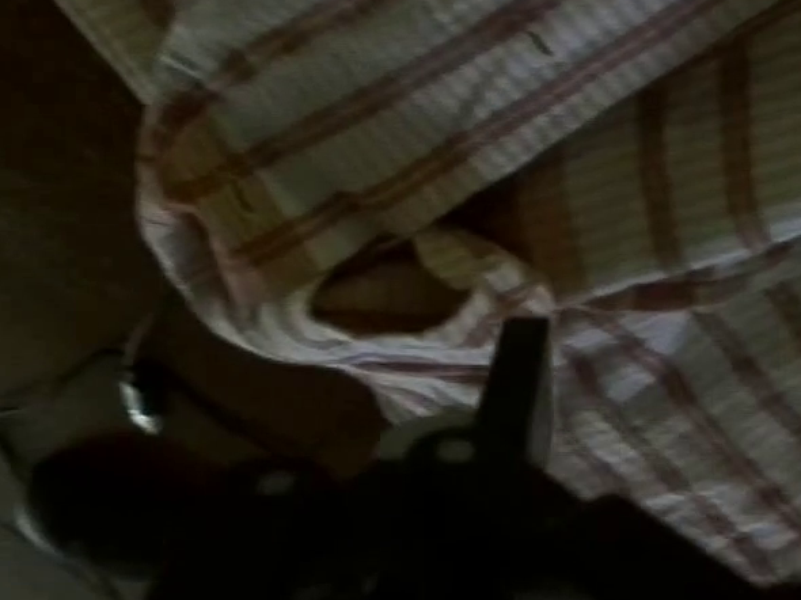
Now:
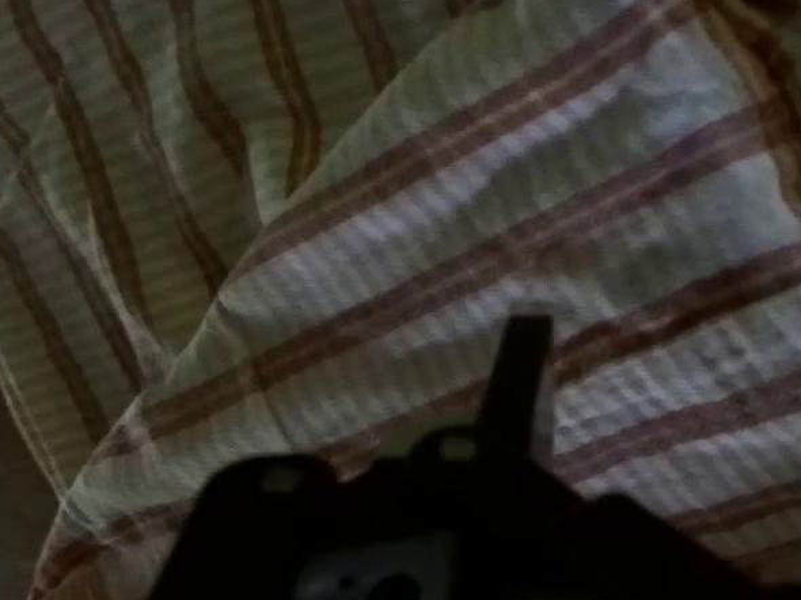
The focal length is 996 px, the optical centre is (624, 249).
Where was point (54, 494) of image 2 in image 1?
[127, 80]
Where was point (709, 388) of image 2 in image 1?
out of view
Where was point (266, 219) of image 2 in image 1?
out of view
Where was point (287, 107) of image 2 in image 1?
out of view
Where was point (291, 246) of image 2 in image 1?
out of view
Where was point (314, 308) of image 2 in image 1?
out of view
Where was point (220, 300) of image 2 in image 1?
out of view
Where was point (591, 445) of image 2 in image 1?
out of view
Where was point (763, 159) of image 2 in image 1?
out of view
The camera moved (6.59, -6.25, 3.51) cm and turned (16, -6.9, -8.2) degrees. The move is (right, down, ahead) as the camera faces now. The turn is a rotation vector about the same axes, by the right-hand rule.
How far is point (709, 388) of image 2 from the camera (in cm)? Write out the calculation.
Match in image 1: out of view, so can't triangulate
Depth by eye ≈ 21.2 cm
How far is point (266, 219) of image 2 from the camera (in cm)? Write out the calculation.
Match in image 1: out of view, so can't triangulate
Depth by eye ≈ 27.7 cm
